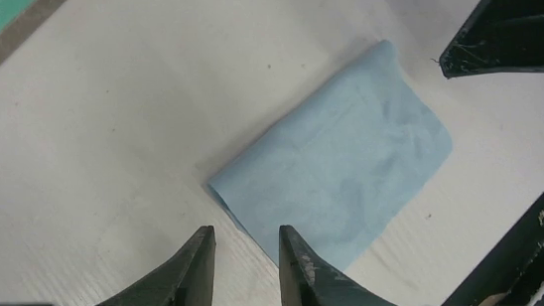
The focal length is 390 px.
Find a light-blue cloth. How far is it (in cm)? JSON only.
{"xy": [335, 170], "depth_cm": 22.0}
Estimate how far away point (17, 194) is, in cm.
17.9
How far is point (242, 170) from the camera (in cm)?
20.4
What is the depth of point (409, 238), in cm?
22.7
